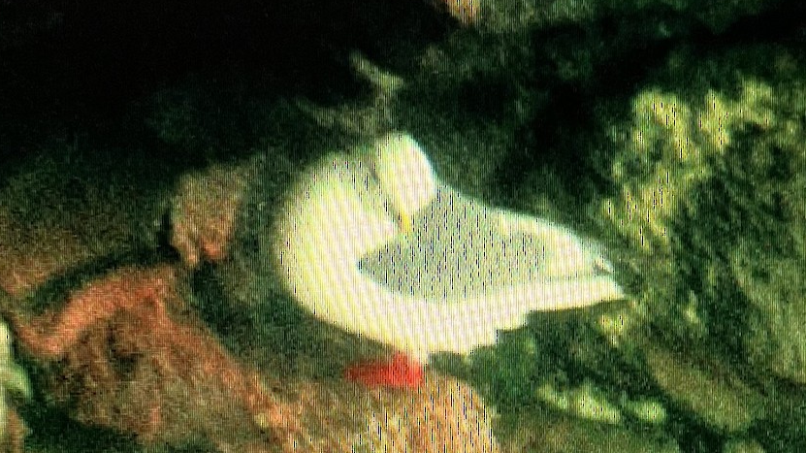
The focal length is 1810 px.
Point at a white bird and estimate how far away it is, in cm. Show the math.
Position in the image: (423, 254)
Edge pixels: (276, 219), (621, 297)
Apparent size = sqrt((621 - 276)^2 + (297 - 219)^2) = 354 px
True size: about 31.0 cm
Distance from the camera = focal length * true size / apparent size = 1810 * 31.0 / 354 = 158.5 cm
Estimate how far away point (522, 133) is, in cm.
154.6
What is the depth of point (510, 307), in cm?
160.1
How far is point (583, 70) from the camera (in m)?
1.516
